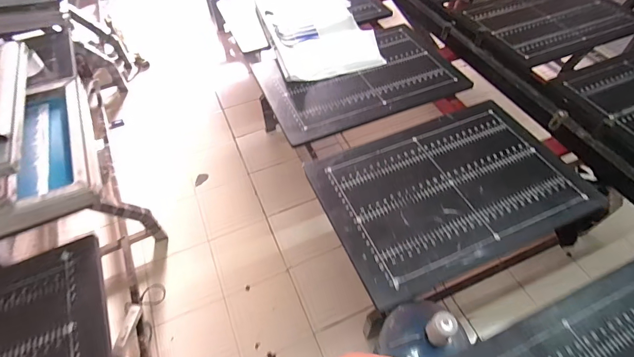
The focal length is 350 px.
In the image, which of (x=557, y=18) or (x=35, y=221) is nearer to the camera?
(x=35, y=221)

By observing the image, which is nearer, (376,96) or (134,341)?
(376,96)

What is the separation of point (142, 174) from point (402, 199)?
5.645 ft

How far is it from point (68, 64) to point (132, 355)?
114.9 centimetres

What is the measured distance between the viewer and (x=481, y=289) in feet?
5.08

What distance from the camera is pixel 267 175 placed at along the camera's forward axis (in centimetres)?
209.8

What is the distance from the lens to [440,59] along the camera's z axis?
3.892 ft

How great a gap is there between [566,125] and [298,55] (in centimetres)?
82.9

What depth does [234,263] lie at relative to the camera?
1.73m

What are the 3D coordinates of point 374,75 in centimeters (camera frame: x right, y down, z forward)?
(19.0, -33.6, 113.5)

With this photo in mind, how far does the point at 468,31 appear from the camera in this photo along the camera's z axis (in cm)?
124.7

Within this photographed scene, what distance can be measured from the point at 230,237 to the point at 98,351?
3.988 feet

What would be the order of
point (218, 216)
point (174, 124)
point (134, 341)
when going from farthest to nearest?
1. point (174, 124)
2. point (218, 216)
3. point (134, 341)

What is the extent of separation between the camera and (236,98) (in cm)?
256.2

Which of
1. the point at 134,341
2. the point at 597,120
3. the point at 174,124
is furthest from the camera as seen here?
the point at 174,124

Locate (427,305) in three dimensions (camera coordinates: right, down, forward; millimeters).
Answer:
(383, 438, 1203)

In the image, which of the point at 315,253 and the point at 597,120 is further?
the point at 315,253

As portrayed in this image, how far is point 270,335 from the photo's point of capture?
1512 mm

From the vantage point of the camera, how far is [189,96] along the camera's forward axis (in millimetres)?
2669

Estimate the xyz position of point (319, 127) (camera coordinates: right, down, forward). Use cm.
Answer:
(0.7, -14.6, 100.1)

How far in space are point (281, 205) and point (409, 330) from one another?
1017 millimetres

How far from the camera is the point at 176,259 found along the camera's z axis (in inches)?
68.48

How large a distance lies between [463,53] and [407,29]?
245mm
